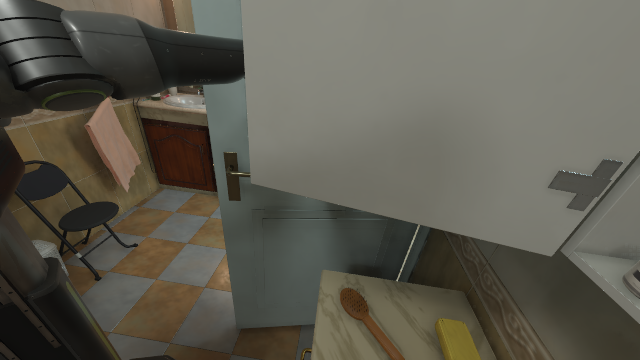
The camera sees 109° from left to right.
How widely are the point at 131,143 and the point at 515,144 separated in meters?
2.59

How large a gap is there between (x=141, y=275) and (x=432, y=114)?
1.97m

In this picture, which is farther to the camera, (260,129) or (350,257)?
(350,257)

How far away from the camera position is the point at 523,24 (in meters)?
0.20

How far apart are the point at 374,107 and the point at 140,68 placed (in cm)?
32.2

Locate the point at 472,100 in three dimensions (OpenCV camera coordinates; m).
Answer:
(0.156, -0.082, 0.235)

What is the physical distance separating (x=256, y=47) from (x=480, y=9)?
0.746 ft

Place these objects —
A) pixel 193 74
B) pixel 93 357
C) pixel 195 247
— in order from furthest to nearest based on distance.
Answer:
pixel 195 247 → pixel 93 357 → pixel 193 74

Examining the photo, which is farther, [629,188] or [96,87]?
[96,87]

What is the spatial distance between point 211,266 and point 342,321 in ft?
4.56

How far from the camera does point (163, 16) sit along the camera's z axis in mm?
2163

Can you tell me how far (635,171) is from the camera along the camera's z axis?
0.23 metres

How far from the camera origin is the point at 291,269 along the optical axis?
108.9 centimetres

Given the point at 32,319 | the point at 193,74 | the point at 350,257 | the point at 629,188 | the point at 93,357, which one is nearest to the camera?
the point at 629,188

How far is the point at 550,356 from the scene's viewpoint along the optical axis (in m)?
0.42

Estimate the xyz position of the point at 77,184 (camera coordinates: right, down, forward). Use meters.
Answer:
(-1.725, 0.032, 1.630)

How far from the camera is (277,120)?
0.30 metres

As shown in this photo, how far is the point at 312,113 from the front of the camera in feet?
0.94

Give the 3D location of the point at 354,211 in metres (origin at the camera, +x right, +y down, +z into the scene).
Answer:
(0.145, 0.132, 0.962)

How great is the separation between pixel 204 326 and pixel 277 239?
2.640 ft

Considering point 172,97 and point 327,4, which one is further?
point 172,97

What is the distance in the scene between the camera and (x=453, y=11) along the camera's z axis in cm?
20.9

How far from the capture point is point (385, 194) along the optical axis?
1.016ft
